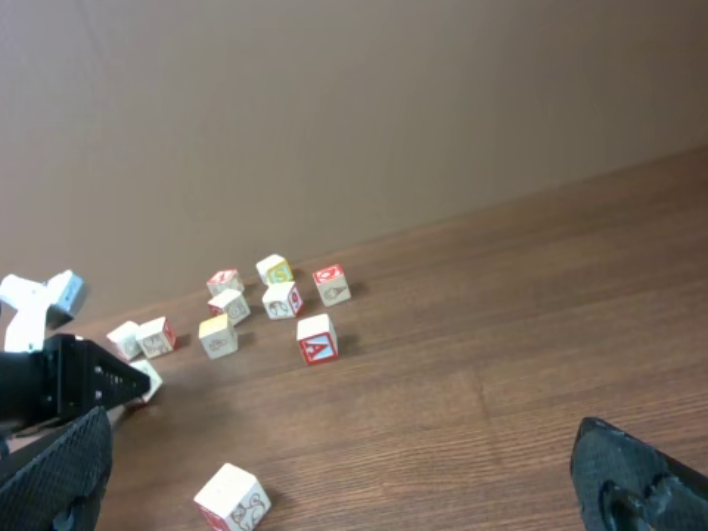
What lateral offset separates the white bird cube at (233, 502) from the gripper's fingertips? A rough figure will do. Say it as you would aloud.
left by seven centimetres
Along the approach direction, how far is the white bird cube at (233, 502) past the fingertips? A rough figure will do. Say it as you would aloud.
thirteen centimetres
